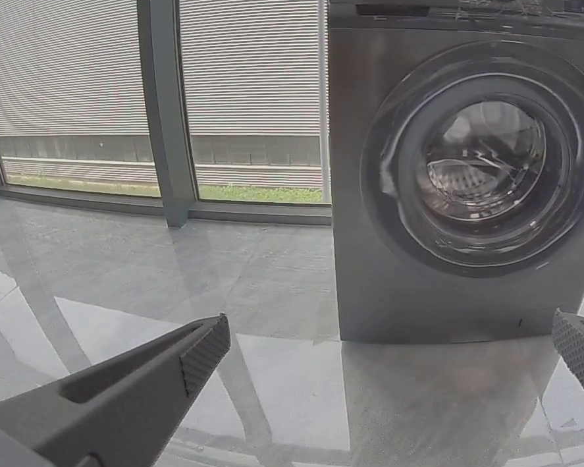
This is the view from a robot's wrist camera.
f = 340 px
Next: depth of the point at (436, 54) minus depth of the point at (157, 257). -0.83 m
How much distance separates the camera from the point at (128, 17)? 1.22 m
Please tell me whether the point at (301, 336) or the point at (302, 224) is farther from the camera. the point at (302, 224)
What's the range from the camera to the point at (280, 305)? 1.02 m
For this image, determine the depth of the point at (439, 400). 0.68 m
